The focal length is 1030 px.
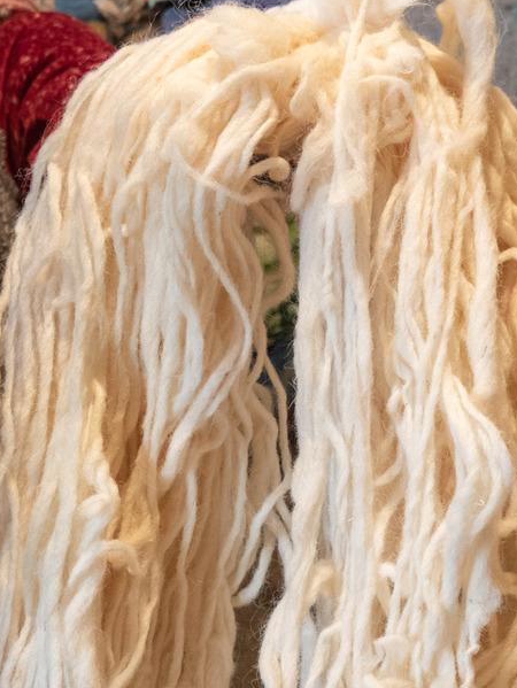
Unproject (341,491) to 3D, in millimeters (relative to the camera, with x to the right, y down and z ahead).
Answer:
(37, 66, 475)

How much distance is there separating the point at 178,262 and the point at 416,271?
107mm

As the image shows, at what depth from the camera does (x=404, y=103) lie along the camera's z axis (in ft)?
1.54

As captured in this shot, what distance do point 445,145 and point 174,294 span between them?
5.4 inches

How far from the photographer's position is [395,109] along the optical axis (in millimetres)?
470

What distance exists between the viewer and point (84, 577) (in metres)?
0.47

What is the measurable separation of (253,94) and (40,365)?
165 mm

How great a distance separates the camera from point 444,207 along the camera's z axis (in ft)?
1.52

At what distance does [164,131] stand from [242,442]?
0.53 feet

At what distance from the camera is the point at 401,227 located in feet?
1.57

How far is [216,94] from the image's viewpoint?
0.45 metres

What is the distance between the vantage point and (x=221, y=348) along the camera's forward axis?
496 millimetres

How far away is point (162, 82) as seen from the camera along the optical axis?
472 mm

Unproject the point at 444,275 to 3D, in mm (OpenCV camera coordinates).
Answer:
(80, -30, 462)

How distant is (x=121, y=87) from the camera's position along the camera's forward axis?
0.48m

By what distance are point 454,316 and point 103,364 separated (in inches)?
6.5

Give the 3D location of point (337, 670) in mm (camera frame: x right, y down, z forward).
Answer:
(34, 145, 467)

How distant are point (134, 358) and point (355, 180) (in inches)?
5.4
